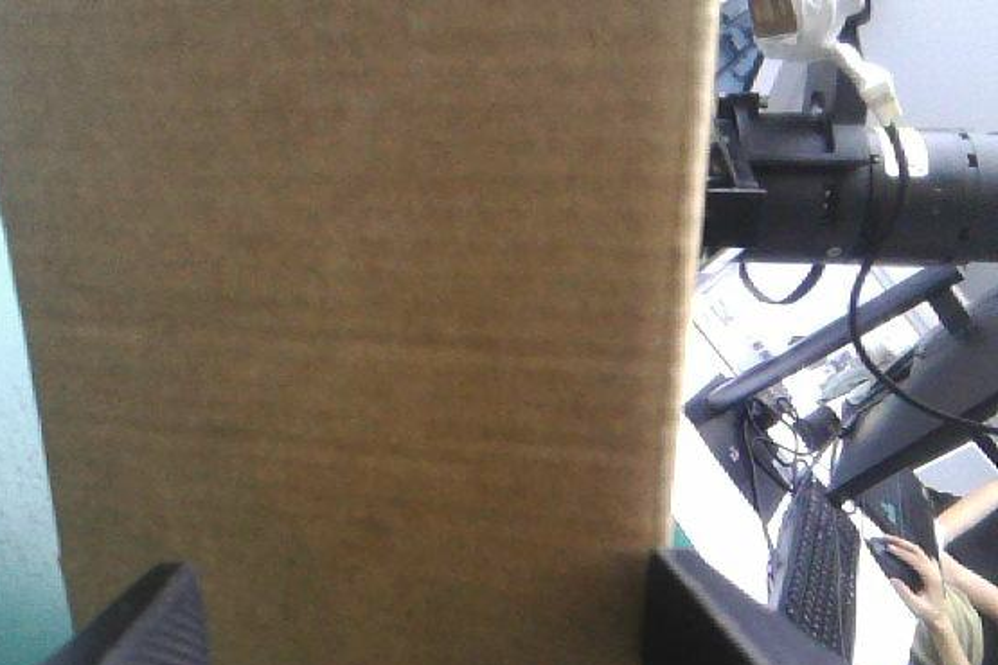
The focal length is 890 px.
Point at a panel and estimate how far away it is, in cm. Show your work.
Position in the image: (353, 360)
Edge pixels: (44, 431), (675, 431)
Apparent size = 675 - 44 = 631 px
Actual size: about 8.9 cm
Depth = focal length * actual size / apparent size = 890 * 8.9 / 631 = 12.6 cm
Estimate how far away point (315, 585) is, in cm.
12.8
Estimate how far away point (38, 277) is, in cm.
12.3
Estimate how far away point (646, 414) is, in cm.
10.8
